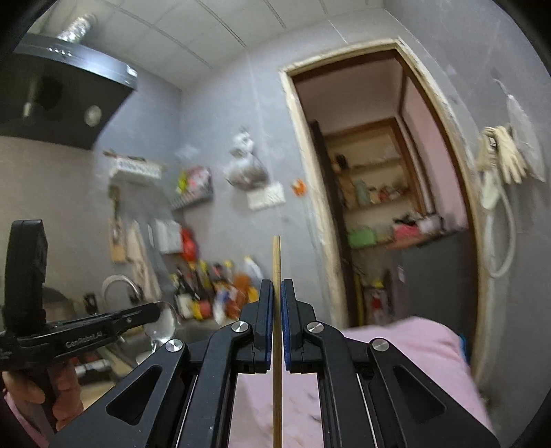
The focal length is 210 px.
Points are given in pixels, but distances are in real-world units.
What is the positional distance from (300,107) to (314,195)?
0.48m

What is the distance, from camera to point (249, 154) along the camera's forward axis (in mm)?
923

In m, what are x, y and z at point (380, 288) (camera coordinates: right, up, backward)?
(0.971, -0.530, -1.708)

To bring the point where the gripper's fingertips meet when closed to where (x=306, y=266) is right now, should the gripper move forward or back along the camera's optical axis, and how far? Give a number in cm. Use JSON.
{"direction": "forward", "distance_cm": 74.5}

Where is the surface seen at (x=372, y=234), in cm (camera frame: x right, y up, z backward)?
(91.8, -3.8, -181.8)

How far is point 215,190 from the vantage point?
1.08 meters

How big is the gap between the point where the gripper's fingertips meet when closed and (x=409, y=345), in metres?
0.40

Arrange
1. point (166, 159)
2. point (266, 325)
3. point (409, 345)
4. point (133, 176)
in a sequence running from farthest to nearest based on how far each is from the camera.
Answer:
1. point (166, 159)
2. point (133, 176)
3. point (409, 345)
4. point (266, 325)

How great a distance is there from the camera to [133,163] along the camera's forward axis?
0.77 m

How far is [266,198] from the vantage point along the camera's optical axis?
948 mm

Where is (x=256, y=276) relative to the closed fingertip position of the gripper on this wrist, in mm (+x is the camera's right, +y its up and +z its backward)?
(-72, -158, -751)

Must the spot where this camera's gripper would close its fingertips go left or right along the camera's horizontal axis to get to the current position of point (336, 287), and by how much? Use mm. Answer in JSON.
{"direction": "right", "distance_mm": 262}

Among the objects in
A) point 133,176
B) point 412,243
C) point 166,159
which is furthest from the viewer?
point 166,159

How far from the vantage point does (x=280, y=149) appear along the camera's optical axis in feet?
3.06

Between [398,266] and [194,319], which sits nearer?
[194,319]

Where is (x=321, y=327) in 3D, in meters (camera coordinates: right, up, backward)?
(0.020, -0.040, -0.079)

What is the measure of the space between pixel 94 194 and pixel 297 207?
0.91 m

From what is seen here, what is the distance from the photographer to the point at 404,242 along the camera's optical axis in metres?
1.20

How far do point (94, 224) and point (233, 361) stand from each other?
0.95 metres

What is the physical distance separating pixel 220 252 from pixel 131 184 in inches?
23.10

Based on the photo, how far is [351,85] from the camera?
1550mm

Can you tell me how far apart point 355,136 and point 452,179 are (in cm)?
123.4

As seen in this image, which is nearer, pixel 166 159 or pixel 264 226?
pixel 264 226

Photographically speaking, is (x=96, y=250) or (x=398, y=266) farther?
(x=398, y=266)

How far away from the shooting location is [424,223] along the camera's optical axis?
4.011ft

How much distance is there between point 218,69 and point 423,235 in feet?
5.76

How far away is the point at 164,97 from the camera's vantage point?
43.80 inches
